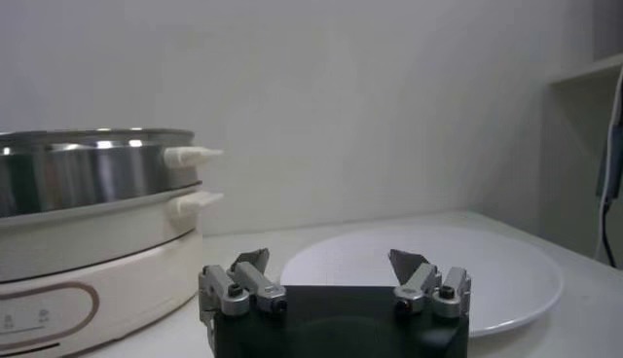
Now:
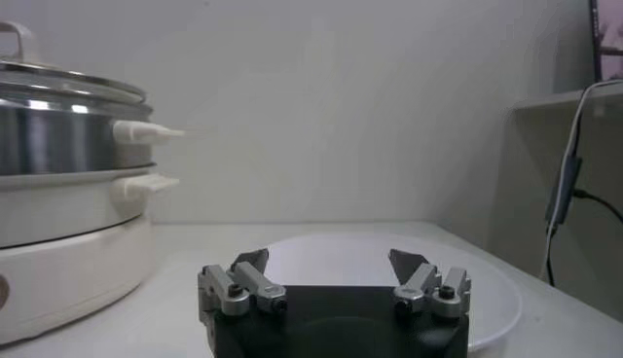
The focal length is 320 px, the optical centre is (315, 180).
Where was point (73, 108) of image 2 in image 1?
[130, 143]
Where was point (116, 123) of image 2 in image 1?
[166, 150]
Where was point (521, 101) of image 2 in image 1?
[556, 75]
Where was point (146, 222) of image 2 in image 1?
[199, 234]
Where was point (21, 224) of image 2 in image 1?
[101, 244]
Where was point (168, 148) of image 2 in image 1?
[210, 165]
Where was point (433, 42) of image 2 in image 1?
[453, 29]
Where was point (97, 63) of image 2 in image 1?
[142, 98]
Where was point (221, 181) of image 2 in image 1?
[260, 191]
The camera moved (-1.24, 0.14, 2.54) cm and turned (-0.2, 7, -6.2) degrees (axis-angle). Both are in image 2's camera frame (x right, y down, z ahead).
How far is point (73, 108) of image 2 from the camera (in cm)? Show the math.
Match in image 1: (130, 143)
Lens distortion: small
Corrected for the turn = (130, 143) rotated by (0.2, -7, 6.2) degrees = (79, 115)
Shift in y = 115 − 108 = 7 px, too small to triangulate
Depth ≈ 29.0 cm
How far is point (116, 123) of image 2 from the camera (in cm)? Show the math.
Match in image 1: (166, 150)
Lens distortion: small
Corrected for the turn = (166, 150) rotated by (0.2, -7, 6.2) degrees = (120, 128)
Shift in y = 128 − 123 = 5 px, too small to triangulate
Depth ≈ 33.0 cm
